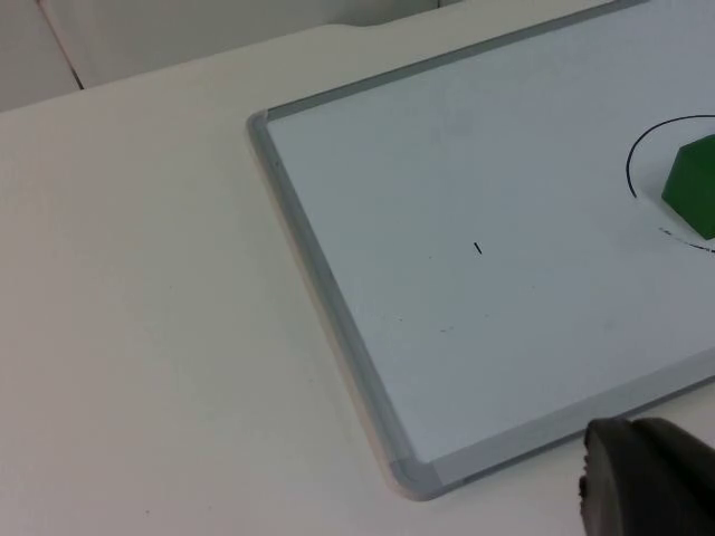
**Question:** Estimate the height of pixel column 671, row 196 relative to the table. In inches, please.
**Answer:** ~0.6 in

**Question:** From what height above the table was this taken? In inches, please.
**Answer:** ~15.1 in

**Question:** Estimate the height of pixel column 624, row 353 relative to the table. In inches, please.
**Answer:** ~0.0 in

